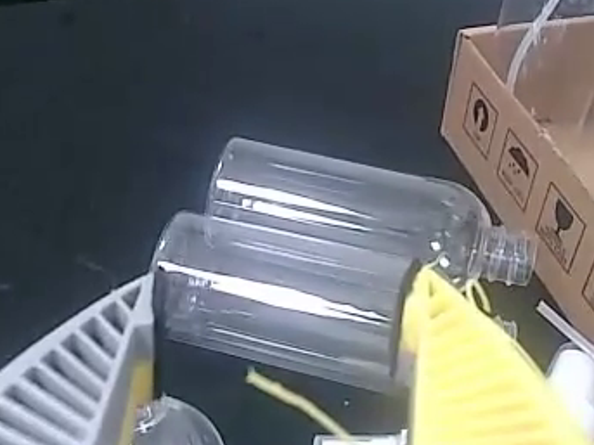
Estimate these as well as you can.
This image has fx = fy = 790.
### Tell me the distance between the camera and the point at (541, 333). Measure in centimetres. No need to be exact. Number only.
30

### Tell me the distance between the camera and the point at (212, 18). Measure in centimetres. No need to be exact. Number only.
49

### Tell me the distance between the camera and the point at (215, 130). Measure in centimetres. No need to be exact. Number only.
39

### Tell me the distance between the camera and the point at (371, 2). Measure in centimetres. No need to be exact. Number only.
51

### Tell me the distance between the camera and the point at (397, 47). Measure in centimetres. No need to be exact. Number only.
46

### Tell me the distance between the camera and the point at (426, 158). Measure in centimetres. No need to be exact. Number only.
38

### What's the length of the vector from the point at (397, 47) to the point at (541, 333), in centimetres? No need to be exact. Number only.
22

